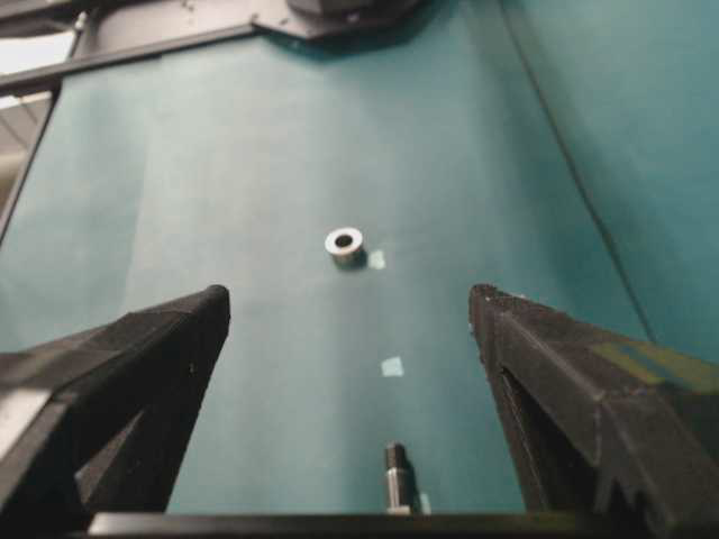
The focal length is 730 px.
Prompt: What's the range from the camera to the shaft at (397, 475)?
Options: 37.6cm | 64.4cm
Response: 37.6cm

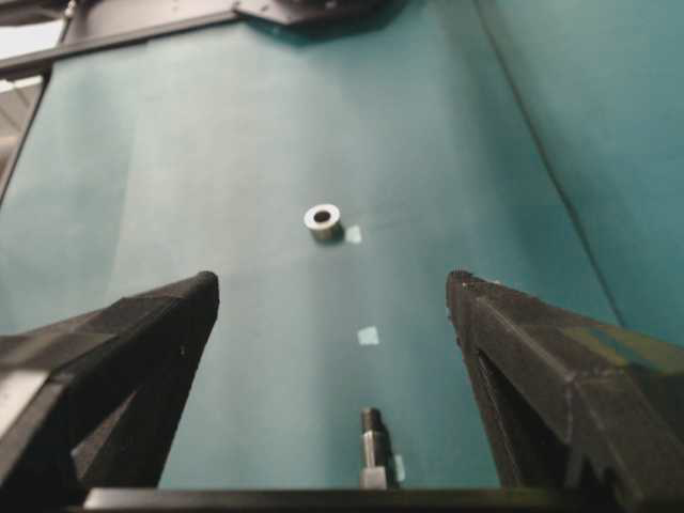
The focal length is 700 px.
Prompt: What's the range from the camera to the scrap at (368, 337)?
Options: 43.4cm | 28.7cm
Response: 43.4cm

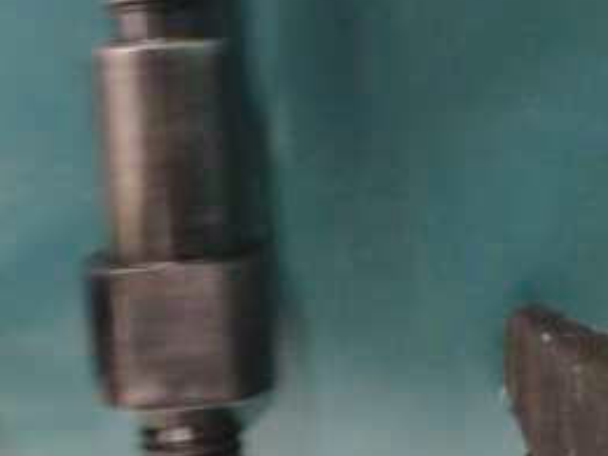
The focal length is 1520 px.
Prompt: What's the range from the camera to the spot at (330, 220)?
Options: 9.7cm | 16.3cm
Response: 16.3cm

